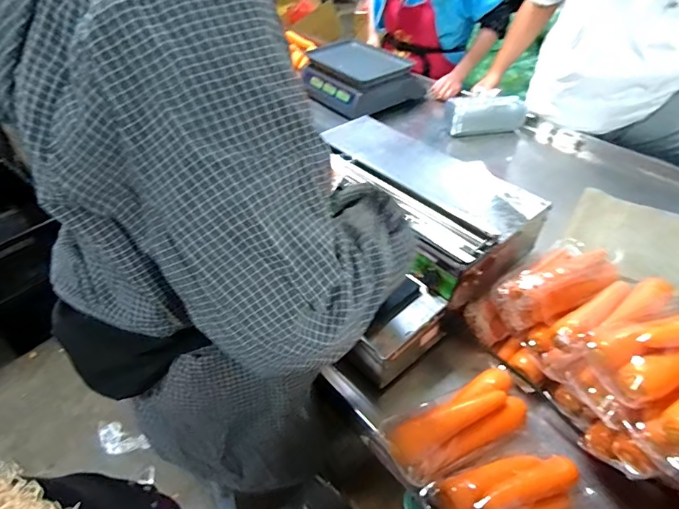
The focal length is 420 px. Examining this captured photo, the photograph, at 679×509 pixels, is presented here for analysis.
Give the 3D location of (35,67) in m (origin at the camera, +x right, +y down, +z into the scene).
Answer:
(-0.204, -0.126, 0.285)

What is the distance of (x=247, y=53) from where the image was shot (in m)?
0.292

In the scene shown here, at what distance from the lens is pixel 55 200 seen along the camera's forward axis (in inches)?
12.81

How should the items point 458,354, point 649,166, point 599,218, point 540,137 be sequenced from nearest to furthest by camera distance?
point 458,354 < point 599,218 < point 649,166 < point 540,137

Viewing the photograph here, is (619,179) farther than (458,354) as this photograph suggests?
Yes

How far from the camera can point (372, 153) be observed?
883mm

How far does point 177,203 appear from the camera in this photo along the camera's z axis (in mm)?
290

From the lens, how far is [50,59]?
0.946 feet

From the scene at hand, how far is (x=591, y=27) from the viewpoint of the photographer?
3.516 feet

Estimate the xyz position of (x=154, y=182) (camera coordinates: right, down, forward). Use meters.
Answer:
(-0.126, -0.049, 0.288)

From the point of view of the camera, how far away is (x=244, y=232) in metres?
0.299

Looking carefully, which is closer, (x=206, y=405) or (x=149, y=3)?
(x=149, y=3)

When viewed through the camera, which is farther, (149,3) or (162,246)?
(162,246)

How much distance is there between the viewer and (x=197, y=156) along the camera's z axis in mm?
279

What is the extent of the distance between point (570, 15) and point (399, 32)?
0.572 metres

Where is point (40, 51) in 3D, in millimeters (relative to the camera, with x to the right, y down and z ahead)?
(-200, -135, 283)

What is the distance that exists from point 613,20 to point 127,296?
121.7 centimetres

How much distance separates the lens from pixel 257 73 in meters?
0.295

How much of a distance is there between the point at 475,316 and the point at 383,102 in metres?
0.887

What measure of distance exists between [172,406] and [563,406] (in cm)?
54.5

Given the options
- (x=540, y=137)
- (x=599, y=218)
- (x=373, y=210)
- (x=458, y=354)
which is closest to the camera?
(x=373, y=210)

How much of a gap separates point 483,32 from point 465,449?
1.310m

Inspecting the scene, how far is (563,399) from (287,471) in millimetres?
419
